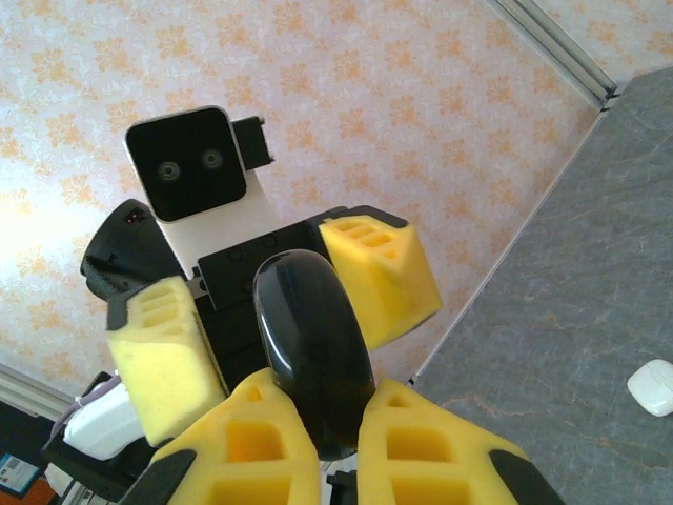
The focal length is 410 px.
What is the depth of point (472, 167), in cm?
77.1
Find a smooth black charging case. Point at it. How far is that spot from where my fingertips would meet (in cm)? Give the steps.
Where the fingertips would meet: at (342, 403), depth ≈ 9.3 cm
Smooth black charging case: at (315, 347), depth ≈ 8.0 cm
Forward = object depth − fingertip depth = 8.0 − 9.3 = -1.3 cm
Right of the fingertips ≈ -0.5 cm
Down from the fingertips ≈ -1.6 cm
Straight-line distance = √(forward² + right² + down²) = √((-1.3)² + (-0.5)² + (-1.6)²) = 2.1 cm
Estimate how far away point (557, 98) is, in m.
0.773
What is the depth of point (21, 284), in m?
0.676
